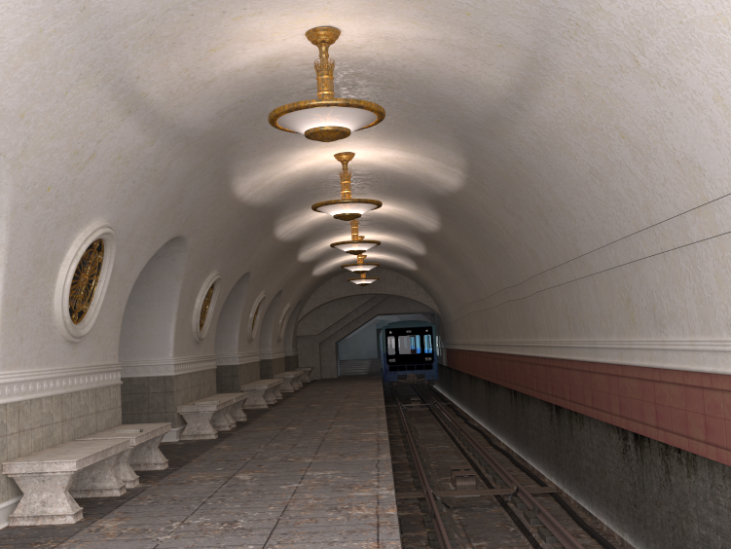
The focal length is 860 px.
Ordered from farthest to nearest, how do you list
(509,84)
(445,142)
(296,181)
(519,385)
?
(519,385)
(296,181)
(445,142)
(509,84)

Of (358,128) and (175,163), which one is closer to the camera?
(358,128)

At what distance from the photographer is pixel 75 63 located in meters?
6.04

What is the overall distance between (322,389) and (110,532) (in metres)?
18.9

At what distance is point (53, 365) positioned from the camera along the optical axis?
8015mm

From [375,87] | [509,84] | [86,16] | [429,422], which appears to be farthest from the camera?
[429,422]

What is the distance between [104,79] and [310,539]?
3739 mm

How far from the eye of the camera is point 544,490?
12570 mm

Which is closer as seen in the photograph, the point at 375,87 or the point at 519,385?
the point at 375,87

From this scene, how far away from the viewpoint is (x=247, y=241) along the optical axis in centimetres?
1534

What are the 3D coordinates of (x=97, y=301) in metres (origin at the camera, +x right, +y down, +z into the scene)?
(-2.79, 0.28, 8.92)

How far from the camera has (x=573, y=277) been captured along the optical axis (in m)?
10.5

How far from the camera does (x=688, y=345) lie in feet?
23.2

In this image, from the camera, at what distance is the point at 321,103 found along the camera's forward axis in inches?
272

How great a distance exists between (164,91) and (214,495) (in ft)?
11.9

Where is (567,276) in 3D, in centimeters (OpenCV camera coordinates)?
(251, 3, 1080)

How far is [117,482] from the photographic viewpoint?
8.05m

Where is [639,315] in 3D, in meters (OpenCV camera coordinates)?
(2.61, 0.39, 8.30)

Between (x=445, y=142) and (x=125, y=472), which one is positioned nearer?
(x=125, y=472)

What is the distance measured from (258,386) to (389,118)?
9.90 metres

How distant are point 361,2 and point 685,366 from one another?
3938 millimetres

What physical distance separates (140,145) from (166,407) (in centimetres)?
567

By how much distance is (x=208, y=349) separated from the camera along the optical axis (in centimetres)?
1549
